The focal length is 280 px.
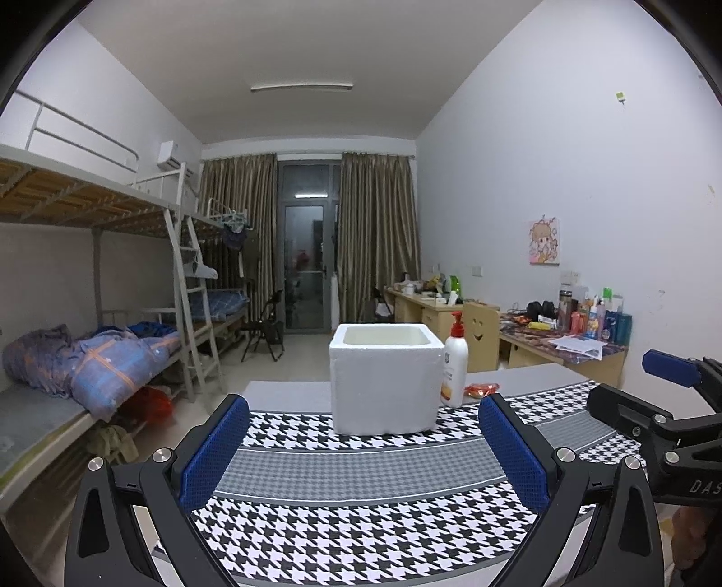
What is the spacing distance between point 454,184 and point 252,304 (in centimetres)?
304.8

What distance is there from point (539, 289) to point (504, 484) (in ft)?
5.43

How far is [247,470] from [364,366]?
234 millimetres

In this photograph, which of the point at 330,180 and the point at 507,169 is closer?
the point at 507,169

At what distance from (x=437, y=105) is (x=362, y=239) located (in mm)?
2159

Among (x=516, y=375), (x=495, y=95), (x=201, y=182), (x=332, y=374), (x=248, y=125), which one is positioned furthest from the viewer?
(x=201, y=182)

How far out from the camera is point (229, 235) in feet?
8.72

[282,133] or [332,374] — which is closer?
[332,374]

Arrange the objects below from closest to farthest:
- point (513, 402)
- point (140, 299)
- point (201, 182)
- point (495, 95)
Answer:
point (513, 402) → point (495, 95) → point (140, 299) → point (201, 182)

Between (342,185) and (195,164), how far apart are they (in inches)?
91.18

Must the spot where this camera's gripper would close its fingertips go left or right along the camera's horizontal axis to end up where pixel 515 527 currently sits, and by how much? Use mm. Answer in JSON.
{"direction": "right", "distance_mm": 174}

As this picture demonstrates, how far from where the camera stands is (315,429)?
0.45 meters

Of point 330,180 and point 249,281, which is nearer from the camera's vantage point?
point 249,281

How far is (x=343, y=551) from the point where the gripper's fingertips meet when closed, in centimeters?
22.2

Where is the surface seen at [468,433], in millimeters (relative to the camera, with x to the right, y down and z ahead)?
(182, 206, 425)

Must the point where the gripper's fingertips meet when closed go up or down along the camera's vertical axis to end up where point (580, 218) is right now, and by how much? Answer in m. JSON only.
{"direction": "up", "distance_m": 0.568}

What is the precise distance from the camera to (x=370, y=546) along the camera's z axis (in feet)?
0.70

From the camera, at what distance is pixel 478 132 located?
203.4cm

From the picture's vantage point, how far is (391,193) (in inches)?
149.34

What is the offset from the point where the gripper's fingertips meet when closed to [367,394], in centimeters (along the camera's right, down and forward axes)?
(0.8, 9.0, 28.7)

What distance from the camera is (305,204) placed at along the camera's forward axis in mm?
3833

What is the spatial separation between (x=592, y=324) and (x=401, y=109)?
3.28m

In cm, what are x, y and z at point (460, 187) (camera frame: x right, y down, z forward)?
(101.1, -131.3, 255.0)

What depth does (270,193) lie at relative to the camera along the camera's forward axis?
3552mm

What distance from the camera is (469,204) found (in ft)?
7.95

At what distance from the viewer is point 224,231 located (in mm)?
2620

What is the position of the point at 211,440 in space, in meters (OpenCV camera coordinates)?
(-0.051, 0.042, 0.076)
